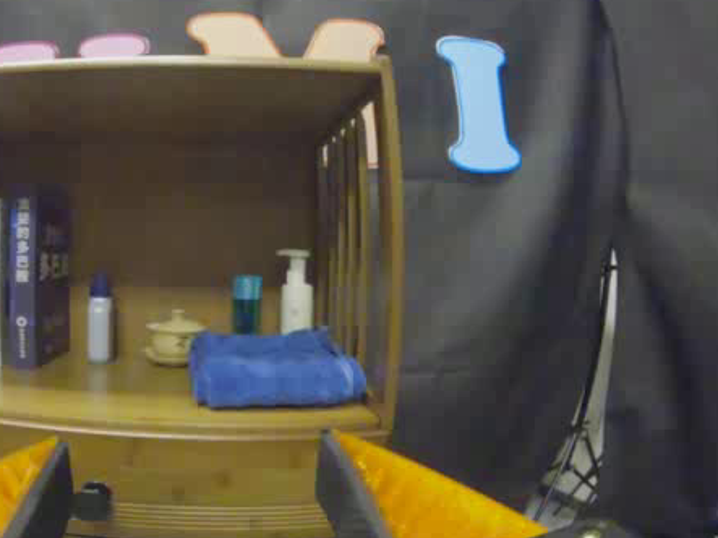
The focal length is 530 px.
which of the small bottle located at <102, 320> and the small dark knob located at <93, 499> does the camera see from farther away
the small bottle

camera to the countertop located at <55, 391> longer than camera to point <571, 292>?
no

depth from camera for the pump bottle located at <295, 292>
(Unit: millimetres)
~747mm

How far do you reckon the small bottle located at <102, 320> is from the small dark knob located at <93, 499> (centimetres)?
~35.1cm

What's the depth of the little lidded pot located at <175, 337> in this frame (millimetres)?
~672mm

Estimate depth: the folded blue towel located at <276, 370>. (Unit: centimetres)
~52.6cm

